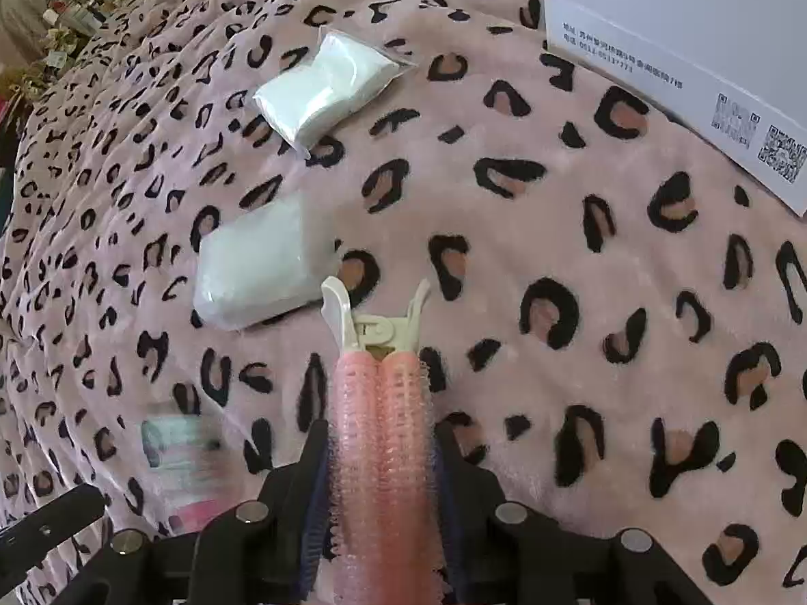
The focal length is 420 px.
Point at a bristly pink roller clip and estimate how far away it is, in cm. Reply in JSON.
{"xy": [381, 457], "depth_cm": 10.3}
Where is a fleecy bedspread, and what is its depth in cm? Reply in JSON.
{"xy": [662, 353], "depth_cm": 16.6}
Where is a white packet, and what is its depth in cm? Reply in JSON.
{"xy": [317, 93], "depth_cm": 25.6}
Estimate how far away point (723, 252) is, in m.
0.157
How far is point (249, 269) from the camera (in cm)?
22.6
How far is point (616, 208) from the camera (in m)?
0.186
